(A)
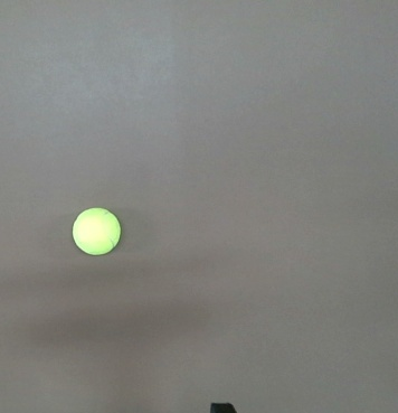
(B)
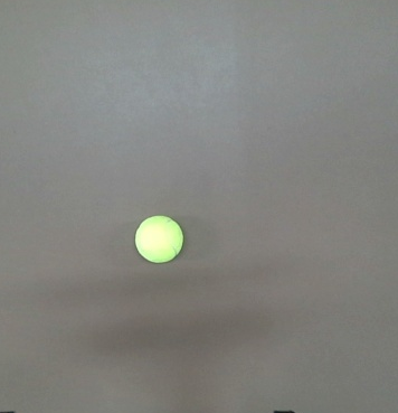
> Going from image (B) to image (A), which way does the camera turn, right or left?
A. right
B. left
A. right
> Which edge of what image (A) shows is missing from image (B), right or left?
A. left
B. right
B. right
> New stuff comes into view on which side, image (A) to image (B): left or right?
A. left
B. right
A. left
